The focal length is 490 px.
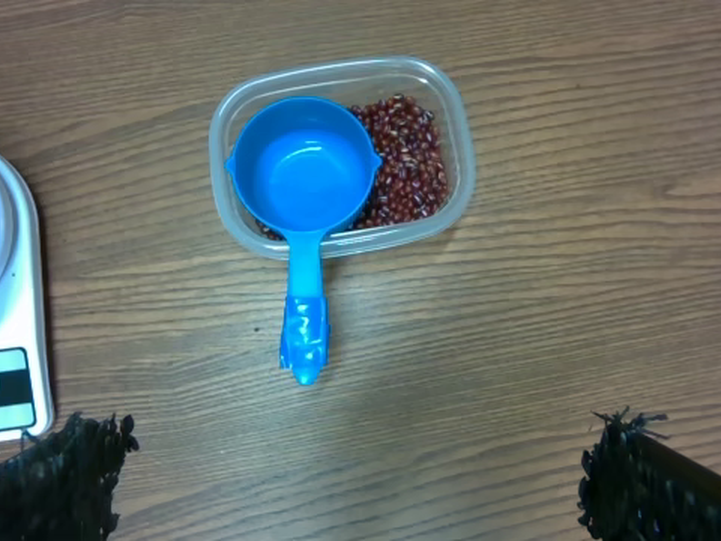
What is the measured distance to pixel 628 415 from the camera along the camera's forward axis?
1.158 ft

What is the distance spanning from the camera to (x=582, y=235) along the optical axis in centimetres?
36.7

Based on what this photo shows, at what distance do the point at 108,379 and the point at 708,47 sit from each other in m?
0.53

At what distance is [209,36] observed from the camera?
382 millimetres

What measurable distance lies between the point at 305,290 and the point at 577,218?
221mm

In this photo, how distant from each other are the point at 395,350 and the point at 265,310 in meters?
0.10

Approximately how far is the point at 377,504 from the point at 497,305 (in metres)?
0.17

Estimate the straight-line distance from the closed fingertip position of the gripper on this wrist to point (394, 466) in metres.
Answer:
0.27

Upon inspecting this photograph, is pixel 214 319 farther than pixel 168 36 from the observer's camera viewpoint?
No

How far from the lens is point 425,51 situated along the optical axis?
383 mm

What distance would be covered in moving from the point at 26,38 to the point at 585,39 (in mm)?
443

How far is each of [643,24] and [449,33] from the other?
0.517ft

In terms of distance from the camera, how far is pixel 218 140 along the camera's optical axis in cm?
29.6

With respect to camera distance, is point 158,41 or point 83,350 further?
point 158,41

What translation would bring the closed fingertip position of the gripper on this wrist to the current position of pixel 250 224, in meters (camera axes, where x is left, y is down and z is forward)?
(0.067, -0.062, 0.202)

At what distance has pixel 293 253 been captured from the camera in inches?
11.17

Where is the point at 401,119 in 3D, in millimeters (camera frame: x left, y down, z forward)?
(-28, -103, 331)

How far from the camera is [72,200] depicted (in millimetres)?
365

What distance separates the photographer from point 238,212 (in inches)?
11.56

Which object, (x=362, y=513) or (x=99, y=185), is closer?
(x=362, y=513)

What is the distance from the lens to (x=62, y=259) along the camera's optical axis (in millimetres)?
360

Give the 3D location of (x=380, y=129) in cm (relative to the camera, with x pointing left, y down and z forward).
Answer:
(-1.4, -9.6, 33.2)

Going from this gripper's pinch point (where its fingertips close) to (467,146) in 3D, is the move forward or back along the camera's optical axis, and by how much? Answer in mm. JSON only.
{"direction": "forward", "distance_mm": 202}

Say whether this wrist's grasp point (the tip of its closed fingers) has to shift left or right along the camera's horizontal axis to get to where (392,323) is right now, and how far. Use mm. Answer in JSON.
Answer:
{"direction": "right", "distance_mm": 24}

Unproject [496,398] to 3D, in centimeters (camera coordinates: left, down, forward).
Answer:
(-9.9, 9.3, 35.3)
